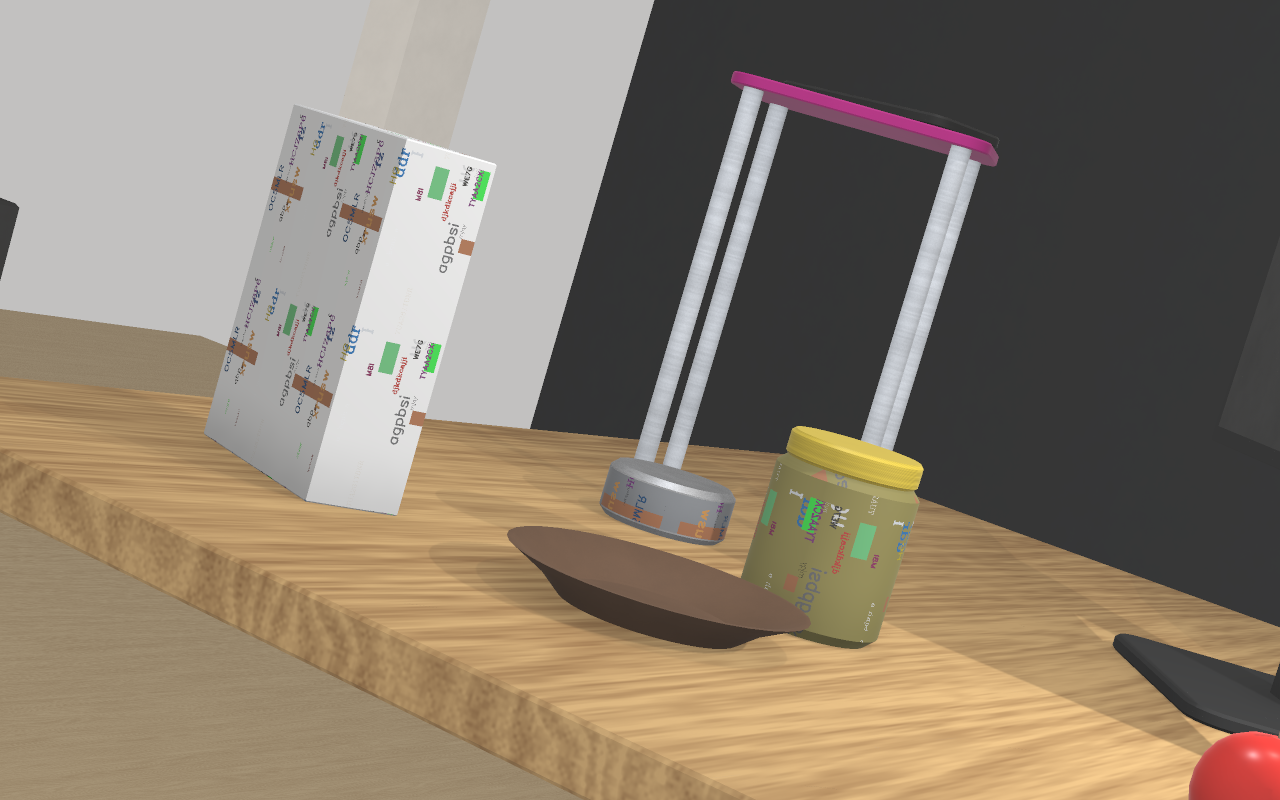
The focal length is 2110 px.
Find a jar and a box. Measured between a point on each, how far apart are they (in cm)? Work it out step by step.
Jar: pixel (835, 533), depth ≈ 113.1 cm
Box: pixel (347, 309), depth ≈ 111.5 cm
Offset in the image plane ≈ 28.5 cm
Depth offset = 113.1 − 111.5 = 1.6 cm
Distance = √(offset in the image plane² + depth offset²) = √(28.5² + 1.6²) = 28.5 cm
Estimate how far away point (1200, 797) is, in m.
0.92
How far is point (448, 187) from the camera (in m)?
1.12
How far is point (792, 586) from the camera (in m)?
1.14
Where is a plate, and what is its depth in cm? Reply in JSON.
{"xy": [657, 588], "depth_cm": 113.1}
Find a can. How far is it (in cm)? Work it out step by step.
Location: (667, 501)
Opposite edges: (605, 483), (729, 520)
Apparent size = √((729 − 605)² + (520 − 483)²) = 129 px
True size ≈ 8.3 cm
Depth = focal length × true size / apparent size = 2110 × 8.3 / 129 = 135.8 cm
